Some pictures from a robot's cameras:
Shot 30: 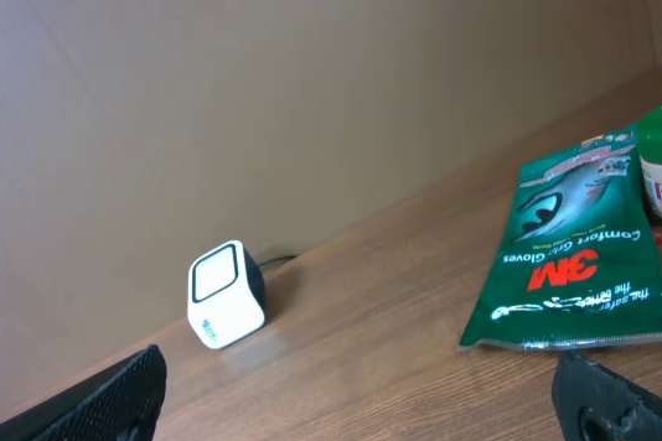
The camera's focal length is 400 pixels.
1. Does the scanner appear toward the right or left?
Left
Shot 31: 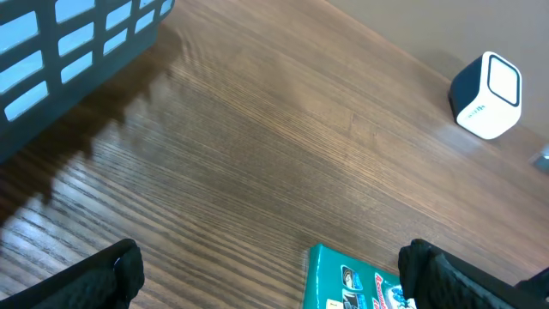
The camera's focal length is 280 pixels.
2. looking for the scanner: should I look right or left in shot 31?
Right
